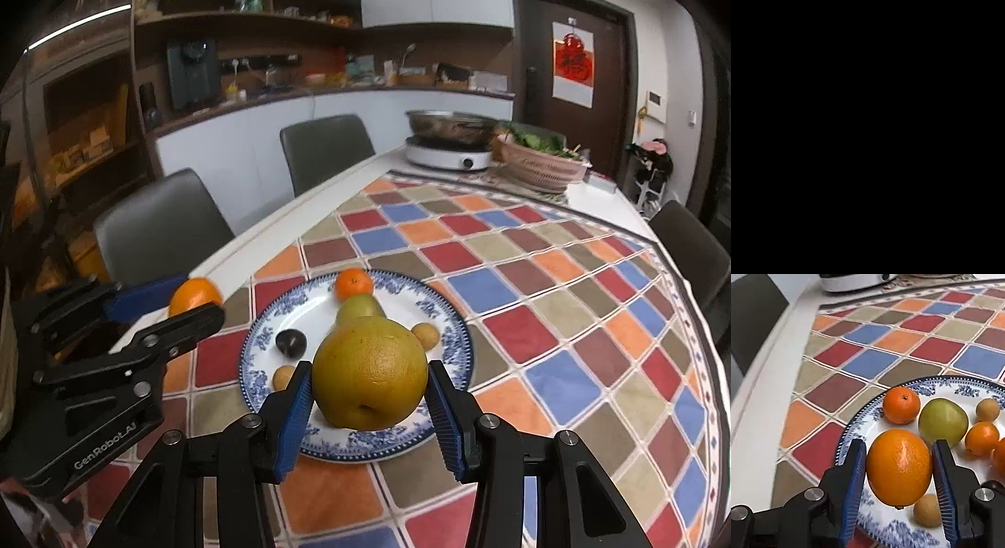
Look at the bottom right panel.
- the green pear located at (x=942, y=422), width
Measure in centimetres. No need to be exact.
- 5 centimetres
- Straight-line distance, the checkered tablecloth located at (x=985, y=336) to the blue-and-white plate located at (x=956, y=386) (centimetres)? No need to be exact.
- 16 centimetres
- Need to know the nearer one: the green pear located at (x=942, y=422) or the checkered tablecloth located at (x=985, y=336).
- the green pear
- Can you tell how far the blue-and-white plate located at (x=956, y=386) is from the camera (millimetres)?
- 309 millimetres
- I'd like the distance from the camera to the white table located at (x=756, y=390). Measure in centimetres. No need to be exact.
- 38 centimetres
